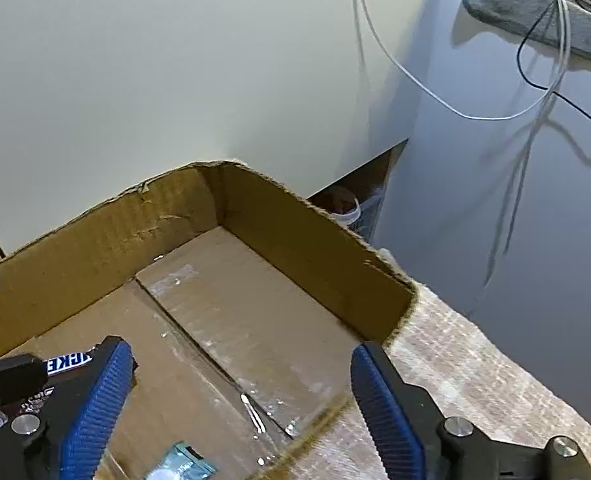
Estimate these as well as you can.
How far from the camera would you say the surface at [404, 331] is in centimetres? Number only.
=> 25.0
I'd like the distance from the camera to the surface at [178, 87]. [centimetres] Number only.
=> 29.9
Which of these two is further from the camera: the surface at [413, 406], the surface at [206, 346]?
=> surface at [206, 346]
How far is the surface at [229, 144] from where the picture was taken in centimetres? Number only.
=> 38.1
